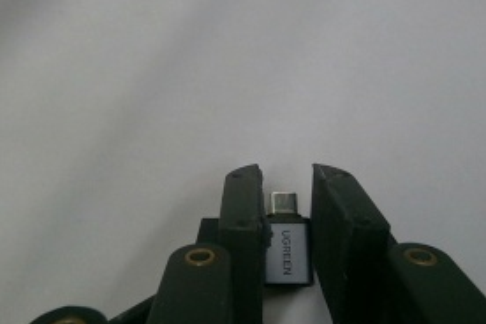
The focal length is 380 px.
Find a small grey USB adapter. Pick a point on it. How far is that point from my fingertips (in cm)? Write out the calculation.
Where the fingertips would meet: at (280, 200), depth: about 11.2 cm
Small grey USB adapter: at (289, 272), depth: about 8.9 cm
Ahead = object depth - fingertip depth = 8.9 - 11.2 = -2.3 cm
Right of the fingertips: about 0.0 cm
Down from the fingertips: about 1.6 cm
Distance = sqrt(ahead^2 + right^2 + down^2) = sqrt((-2.3)^2 + 0.0^2 + 1.6^2) = 2.8 cm
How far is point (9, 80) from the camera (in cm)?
12.7
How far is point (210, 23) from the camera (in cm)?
14.1
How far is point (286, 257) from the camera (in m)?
0.090
